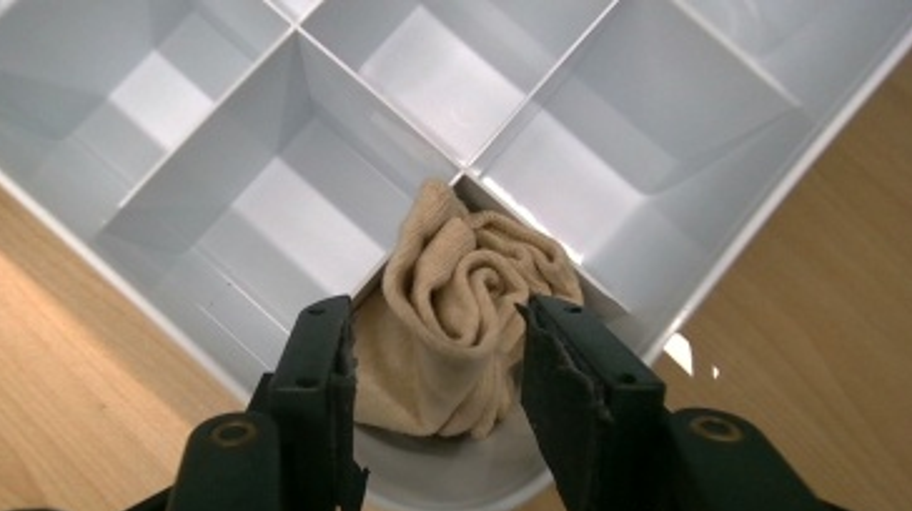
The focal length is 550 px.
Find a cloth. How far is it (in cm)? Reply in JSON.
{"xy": [439, 326], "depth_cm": 13.3}
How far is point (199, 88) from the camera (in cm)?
20.2
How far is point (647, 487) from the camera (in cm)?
7.0
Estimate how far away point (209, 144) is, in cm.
15.5
